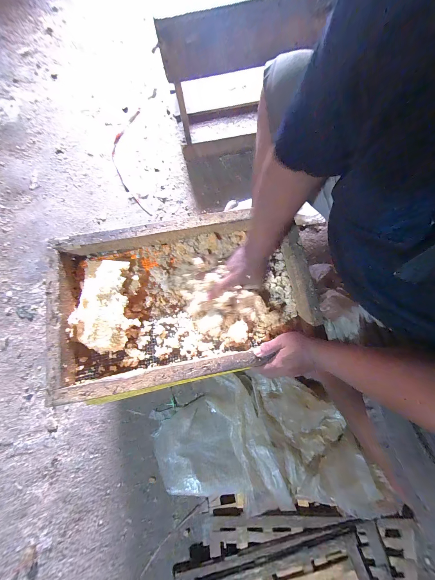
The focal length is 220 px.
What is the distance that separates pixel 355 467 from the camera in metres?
0.535

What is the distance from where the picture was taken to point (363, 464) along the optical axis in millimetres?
537

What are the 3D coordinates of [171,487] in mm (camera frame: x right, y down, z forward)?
(-125, 536, 601)

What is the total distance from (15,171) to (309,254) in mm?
1189

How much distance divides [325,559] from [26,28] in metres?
2.227

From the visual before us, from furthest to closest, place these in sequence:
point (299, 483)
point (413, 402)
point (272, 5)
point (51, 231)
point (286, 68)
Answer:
point (51, 231)
point (299, 483)
point (272, 5)
point (286, 68)
point (413, 402)

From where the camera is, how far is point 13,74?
3.134ft

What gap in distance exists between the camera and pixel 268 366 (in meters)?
0.462

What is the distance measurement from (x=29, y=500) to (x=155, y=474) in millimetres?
383

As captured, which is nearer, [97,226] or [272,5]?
[272,5]

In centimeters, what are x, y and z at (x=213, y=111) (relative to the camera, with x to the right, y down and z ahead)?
(-1.6, -67.4, 83.6)

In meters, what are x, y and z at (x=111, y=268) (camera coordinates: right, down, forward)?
(-0.254, -0.052, 0.530)

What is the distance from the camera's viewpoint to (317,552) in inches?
21.72

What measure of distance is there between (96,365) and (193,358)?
0.234m

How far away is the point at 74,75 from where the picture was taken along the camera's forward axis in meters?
0.982

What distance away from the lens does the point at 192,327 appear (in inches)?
22.07

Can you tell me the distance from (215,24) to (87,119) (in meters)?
0.697

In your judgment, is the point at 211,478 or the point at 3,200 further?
the point at 3,200

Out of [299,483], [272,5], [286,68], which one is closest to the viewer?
[286,68]

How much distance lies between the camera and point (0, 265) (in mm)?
813

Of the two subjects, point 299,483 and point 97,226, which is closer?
point 299,483

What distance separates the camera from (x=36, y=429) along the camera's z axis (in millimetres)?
708

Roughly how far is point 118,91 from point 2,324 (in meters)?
1.015
